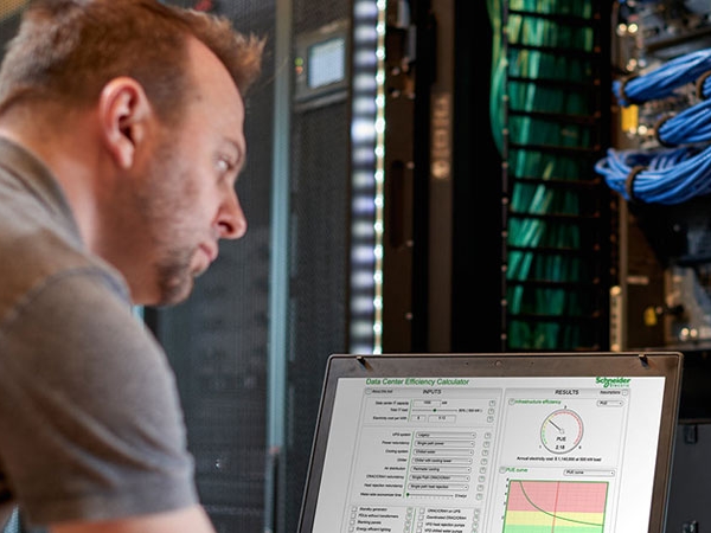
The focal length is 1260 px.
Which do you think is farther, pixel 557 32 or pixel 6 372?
pixel 557 32

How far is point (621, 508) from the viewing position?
1.24 meters

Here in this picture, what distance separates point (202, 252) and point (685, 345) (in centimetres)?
117

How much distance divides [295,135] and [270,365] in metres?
0.39

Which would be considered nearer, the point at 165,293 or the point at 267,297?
the point at 165,293

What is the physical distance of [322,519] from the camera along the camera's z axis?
1.40m

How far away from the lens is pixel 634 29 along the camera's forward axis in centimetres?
203

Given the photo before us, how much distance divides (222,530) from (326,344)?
409 millimetres

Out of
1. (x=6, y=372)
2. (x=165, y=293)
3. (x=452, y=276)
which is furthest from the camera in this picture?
(x=452, y=276)

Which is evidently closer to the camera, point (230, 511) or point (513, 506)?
point (513, 506)

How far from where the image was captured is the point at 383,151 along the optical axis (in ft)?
6.29

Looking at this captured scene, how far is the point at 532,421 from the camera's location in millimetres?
1321

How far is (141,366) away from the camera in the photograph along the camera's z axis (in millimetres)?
699

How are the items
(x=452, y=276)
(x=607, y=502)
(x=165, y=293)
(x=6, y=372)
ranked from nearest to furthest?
(x=6, y=372)
(x=165, y=293)
(x=607, y=502)
(x=452, y=276)

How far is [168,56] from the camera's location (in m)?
0.92

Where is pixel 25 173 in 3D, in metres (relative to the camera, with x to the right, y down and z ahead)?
(-0.21, -0.06, 0.81)

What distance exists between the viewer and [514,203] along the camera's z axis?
6.44ft

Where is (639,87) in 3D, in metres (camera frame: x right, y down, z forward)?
(0.43, -0.27, 1.91)

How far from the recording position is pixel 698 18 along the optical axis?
193 cm

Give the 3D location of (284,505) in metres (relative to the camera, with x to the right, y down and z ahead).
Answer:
(-0.12, 0.39, 2.08)

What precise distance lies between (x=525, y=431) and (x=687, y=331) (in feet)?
2.43

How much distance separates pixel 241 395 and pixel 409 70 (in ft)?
2.17

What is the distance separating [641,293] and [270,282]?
2.05 feet
